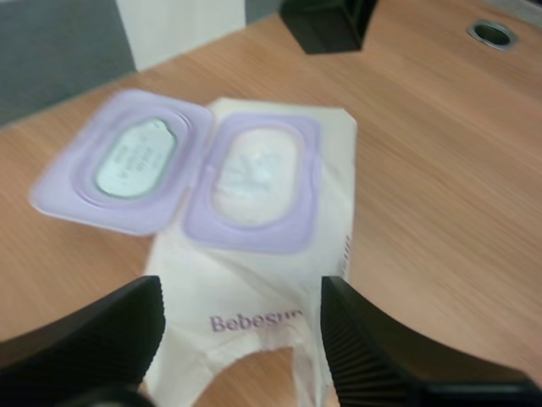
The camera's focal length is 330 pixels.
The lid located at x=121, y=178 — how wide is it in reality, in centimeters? A grasp on the lid located at x=121, y=178 requires a jaw opening of about 7.3 centimetres.
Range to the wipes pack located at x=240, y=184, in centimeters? The wipes pack located at x=240, y=184 appears at a camera distance of 18.1 centimetres.
